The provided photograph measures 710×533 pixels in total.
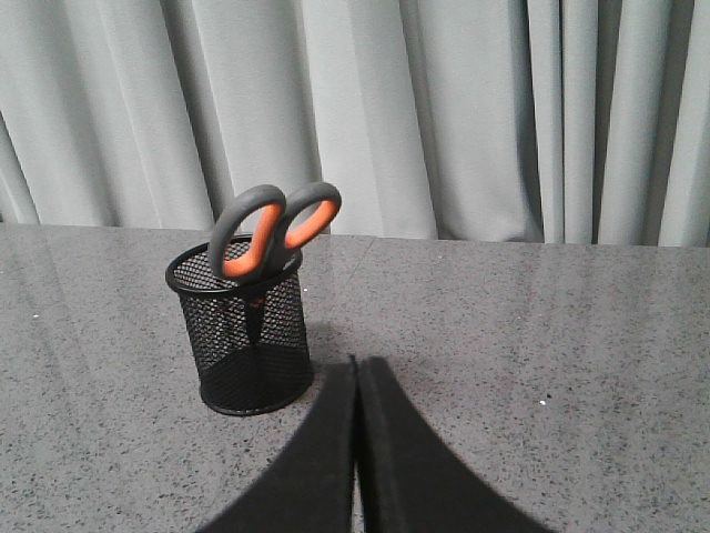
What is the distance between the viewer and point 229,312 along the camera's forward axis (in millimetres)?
330

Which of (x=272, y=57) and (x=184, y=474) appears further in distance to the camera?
(x=272, y=57)

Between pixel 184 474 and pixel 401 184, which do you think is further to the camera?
pixel 401 184

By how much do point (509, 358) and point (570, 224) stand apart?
23.3cm

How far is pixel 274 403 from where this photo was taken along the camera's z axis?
0.37 meters

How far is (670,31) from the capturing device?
499mm

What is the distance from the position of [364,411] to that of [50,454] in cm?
33.8

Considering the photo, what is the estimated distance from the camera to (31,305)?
0.54 m

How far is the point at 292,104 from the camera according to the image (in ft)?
2.07

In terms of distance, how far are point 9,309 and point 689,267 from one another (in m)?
0.65

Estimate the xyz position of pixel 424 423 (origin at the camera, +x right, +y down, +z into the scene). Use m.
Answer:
(0.010, 0.027, 0.086)

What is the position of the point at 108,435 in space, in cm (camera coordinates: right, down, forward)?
(-16.4, 11.8, 35.8)

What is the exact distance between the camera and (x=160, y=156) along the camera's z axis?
673 mm

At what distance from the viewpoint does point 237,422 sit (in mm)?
359

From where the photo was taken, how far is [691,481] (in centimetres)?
28.9

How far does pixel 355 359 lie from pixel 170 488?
0.501 ft

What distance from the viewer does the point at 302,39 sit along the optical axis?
60.5 centimetres

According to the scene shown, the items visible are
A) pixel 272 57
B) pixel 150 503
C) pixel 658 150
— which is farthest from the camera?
pixel 272 57

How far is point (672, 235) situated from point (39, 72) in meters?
0.76

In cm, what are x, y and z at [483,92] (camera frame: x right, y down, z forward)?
(12.7, -16.6, 56.0)

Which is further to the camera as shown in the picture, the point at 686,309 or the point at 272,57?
the point at 272,57

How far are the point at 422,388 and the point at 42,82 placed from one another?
622 mm

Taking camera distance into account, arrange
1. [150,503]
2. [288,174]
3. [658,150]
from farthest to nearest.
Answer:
1. [288,174]
2. [658,150]
3. [150,503]
